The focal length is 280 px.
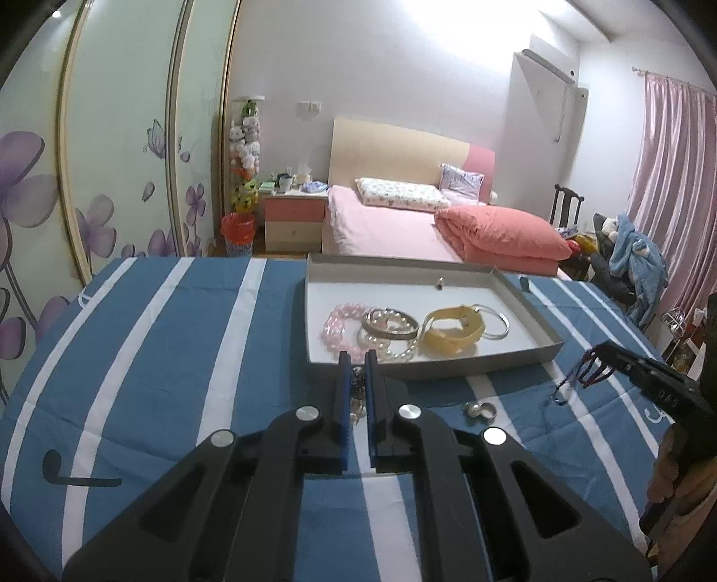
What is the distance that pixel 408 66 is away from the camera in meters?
1.64

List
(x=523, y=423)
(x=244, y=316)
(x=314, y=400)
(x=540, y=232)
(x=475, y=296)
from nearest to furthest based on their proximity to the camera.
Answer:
(x=314, y=400) < (x=523, y=423) < (x=244, y=316) < (x=475, y=296) < (x=540, y=232)

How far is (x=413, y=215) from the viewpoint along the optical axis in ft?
5.75

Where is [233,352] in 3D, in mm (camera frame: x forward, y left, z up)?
(262, 130, -63)

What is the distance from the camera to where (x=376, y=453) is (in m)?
0.06

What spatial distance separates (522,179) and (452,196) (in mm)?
1087

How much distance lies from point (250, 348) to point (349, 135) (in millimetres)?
2057

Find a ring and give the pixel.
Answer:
(481,410)

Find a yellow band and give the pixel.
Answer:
(453, 329)

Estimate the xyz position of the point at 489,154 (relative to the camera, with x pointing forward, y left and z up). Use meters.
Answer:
(2.082, -1.204, 1.262)

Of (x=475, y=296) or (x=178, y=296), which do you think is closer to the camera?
(x=178, y=296)

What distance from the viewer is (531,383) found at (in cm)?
27.0

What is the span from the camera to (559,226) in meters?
2.16

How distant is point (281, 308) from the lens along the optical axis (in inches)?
13.18

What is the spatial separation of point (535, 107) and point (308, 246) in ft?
8.74

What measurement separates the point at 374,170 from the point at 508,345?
202.5cm

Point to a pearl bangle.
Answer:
(390,323)

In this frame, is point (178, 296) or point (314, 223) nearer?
point (178, 296)

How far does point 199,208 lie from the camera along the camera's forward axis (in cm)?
156.3

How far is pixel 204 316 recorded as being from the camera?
29.9 centimetres
